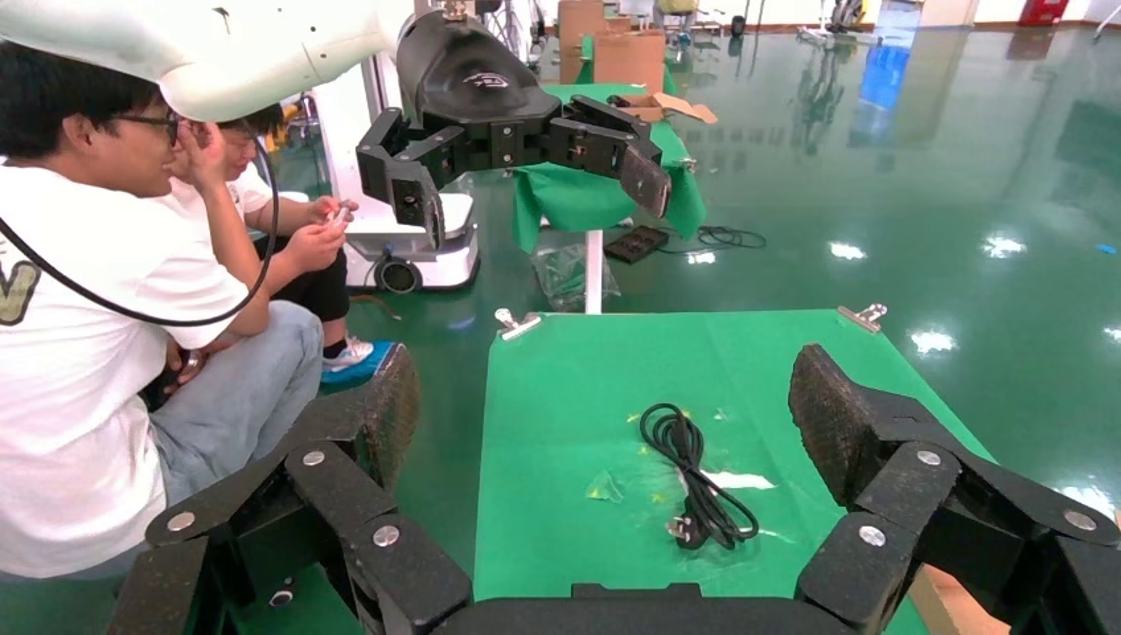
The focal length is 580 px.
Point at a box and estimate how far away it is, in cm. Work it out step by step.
Pixel: (628, 52)
Opposite edges: (595, 62), (664, 62)
Size in the image = 664 - 595 = 69 px
Actual size: about 43.3 cm
Distance from the camera = focal length * actual size / size in the image = 580 * 43.3 / 69 = 364.0 cm
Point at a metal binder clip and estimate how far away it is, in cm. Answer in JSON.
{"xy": [866, 318], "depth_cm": 92.3}
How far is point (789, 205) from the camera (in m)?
3.19
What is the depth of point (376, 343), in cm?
221.1
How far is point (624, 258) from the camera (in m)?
2.76
